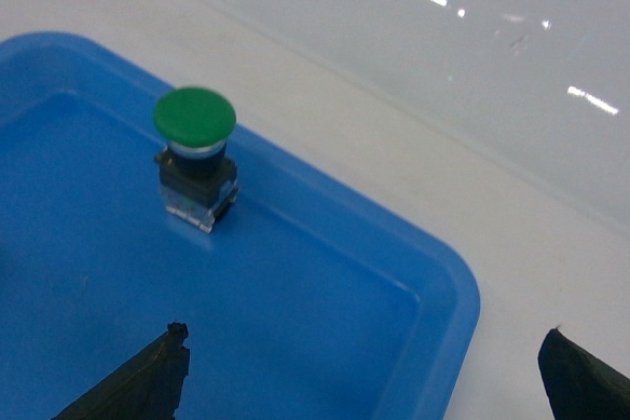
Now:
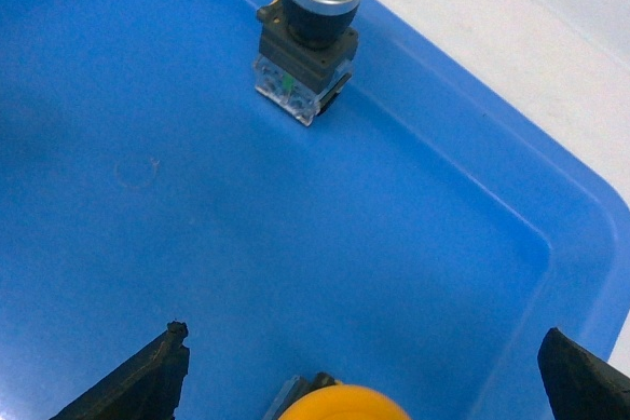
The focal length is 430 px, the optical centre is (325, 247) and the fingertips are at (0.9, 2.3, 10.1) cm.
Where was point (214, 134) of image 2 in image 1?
[132, 249]
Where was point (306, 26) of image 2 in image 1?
[188, 165]
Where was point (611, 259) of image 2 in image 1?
[454, 302]
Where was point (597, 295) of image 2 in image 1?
[446, 332]
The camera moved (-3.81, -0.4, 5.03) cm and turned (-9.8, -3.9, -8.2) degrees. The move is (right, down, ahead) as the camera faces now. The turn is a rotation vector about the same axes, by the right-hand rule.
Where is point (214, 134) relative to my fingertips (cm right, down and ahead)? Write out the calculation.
Match in image 1: (132, 249)
Lens distortion: small
With the camera's turn undone = (132, 249) rotated by (9.8, 3.9, 8.2) degrees = (170, 151)
Disparity in x = 170 − 214 = -44 px
Pixels from centre = 170 − 325 = -155 px
Depth = (focal length × move right − pixels from centre × move ahead) ÷ disparity = (430 × (-3.81) − (-155) × 5.03) ÷ (-44) = (-1638.3 − (-779.65)) ÷ (-44) = -858.65 ÷ (-44) = 19.5 cm
Right of the camera = (x − centre x) × depth ÷ focal length = (214 − 325) × 19.5 ÷ 430 = -5.0 cm
Down from the camera = (y − centre y) × depth ÷ focal length = (134 − 247) × 19.5 ÷ 430 = -5.1 cm
From the fingertips = (right, down, depth) − fingertips = (-5.0, -5.1, 19.5) − (0.9, 2.3, 10.1) = (-5.9, -7.4, 9.4) cm
Would closing now pinch that exact spot? no
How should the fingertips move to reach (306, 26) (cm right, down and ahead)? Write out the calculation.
Match in image 1: (188, 165)
Lens distortion: small
With the camera's turn undone = (188, 165) rotated by (9.8, 3.9, 8.2) degrees = (232, 70)
Disparity in x = 232 − 306 = -74 px
Pixels from centre = 232 − 325 = -93 px
Depth = (focal length × move right − pixels from centre × move ahead) ÷ disparity = (430 × (-3.81) − (-93) × 5.03) ÷ (-74) = (-1638.3 − (-467.79)) ÷ (-74) = -1170.51 ÷ (-74) = 15.8 cm
Right of the camera = (x − centre x) × depth ÷ focal length = (306 − 325) × 15.8 ÷ 430 = -0.7 cm
Down from the camera = (y − centre y) × depth ÷ focal length = (26 − 247) × 15.8 ÷ 430 = -8.1 cm
From the fingertips = (right, down, depth) − fingertips = (-0.7, -8.1, 15.8) − (0.9, 2.3, 10.1) = (-1.6, -10.4, 5.7) cm
Would closing now pinch that exact spot? no
